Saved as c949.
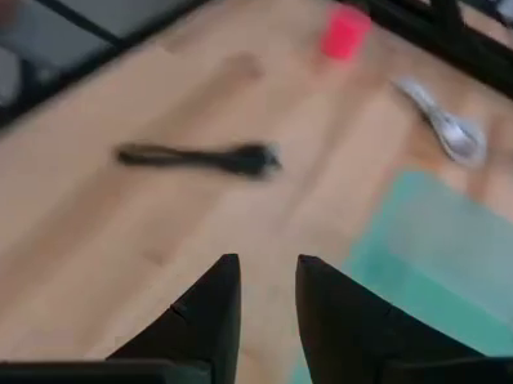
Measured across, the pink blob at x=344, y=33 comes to 38 millimeters.
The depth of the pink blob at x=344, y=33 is 407 millimeters.
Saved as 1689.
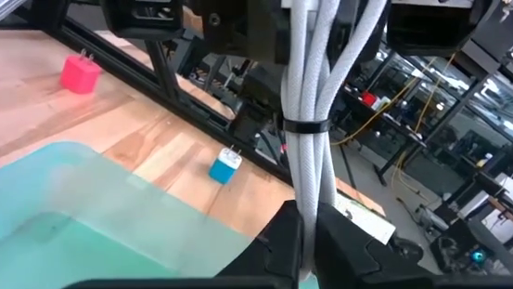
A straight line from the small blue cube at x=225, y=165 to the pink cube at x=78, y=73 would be 226 millimeters long.
